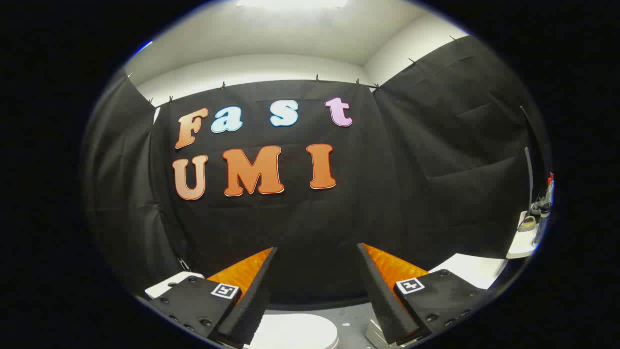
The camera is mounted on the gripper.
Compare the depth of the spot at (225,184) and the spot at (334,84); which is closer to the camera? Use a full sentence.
Between the spot at (225,184) and the spot at (334,84), the one that comes first in depth is the spot at (225,184).

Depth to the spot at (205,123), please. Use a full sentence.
The camera sees the spot at (205,123) at a depth of 106.2 cm.

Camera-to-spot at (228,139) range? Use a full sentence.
In this image, the depth of the spot at (228,139) is roughly 106.2 cm.

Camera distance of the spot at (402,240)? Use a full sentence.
Seen from the camera, the spot at (402,240) lies at a depth of 103.8 cm.

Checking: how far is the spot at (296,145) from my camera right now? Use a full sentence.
The spot at (296,145) sits 113.8 cm from the camera.

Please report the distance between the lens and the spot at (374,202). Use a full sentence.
Relative to the camera, the spot at (374,202) sits at a depth of 110.6 cm.

